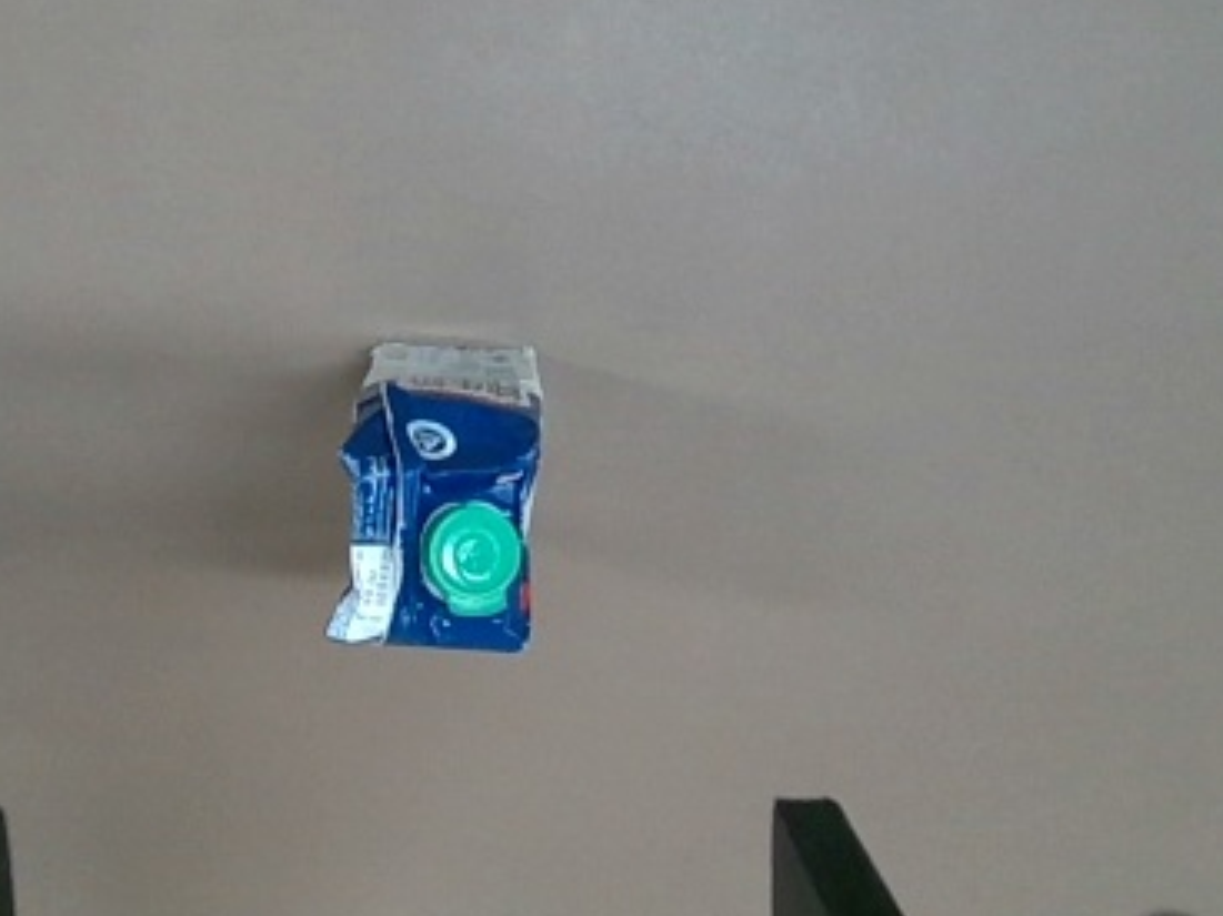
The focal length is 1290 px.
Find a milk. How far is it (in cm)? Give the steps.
Position in the image: (451, 541)
Opposite edges: (351, 489), (530, 501)
Size in the image = √((530 − 351)² + (501 − 489)²) = 179 px
Actual size ≈ 5.8 cm
Distance from the camera = focal length × actual size ÷ size in the image = 1290 × 5.8 ÷ 179 = 41.8 cm
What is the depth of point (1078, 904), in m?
0.648
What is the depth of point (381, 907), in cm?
64.6
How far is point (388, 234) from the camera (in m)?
0.599
